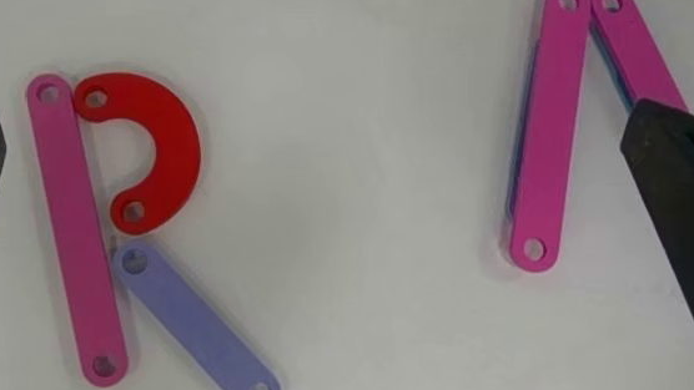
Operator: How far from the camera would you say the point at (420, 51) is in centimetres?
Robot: approx. 36.6 centimetres
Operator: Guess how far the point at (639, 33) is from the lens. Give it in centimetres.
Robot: approx. 37.5 centimetres
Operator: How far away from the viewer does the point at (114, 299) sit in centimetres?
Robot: approx. 31.0 centimetres
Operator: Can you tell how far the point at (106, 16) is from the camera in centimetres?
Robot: approx. 34.3 centimetres
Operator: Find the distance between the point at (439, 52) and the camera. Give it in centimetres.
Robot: approx. 36.7 centimetres
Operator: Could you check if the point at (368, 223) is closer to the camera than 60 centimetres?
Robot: yes
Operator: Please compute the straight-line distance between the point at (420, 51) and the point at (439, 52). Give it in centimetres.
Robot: approx. 0.9 centimetres
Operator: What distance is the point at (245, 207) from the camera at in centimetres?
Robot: approx. 33.5 centimetres
